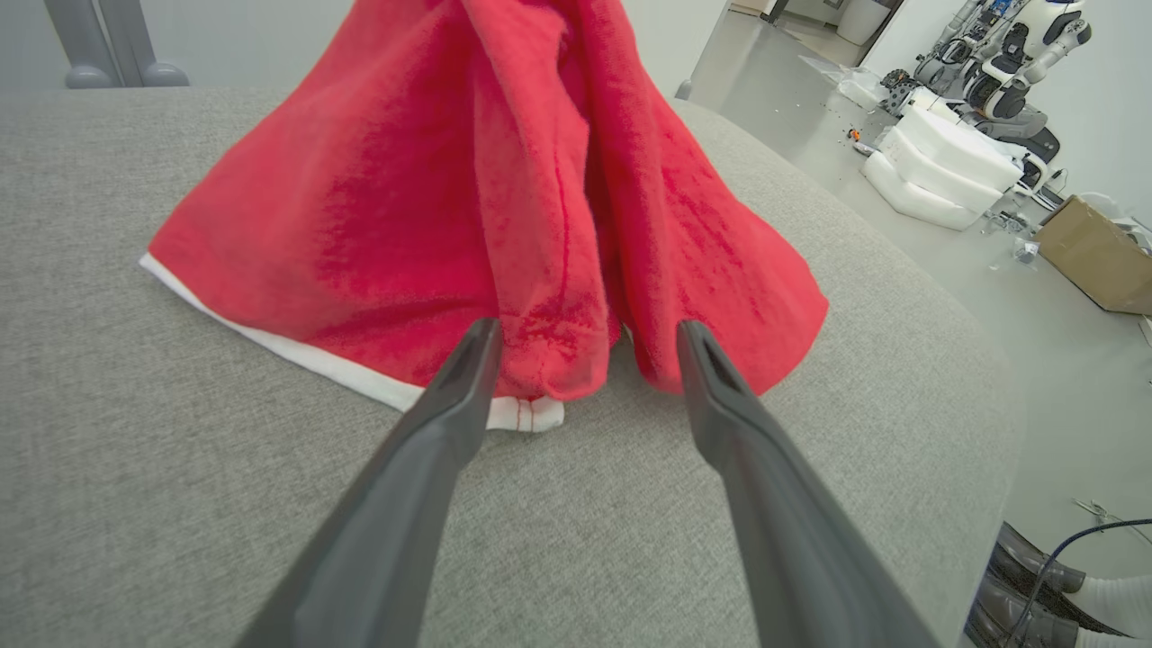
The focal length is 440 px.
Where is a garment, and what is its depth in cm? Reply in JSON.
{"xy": [426, 158], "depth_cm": 12.4}
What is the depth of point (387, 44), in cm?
12.1
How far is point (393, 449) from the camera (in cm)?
7.0
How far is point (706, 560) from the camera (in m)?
0.159
